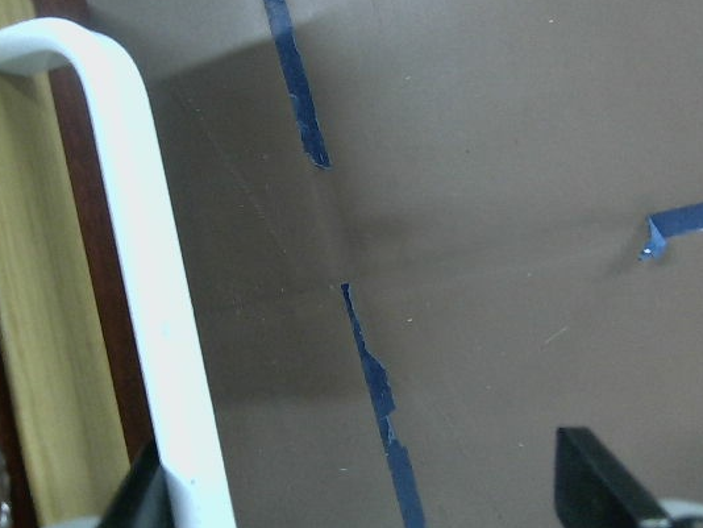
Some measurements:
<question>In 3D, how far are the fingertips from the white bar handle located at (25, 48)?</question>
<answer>about 0.133 metres</answer>
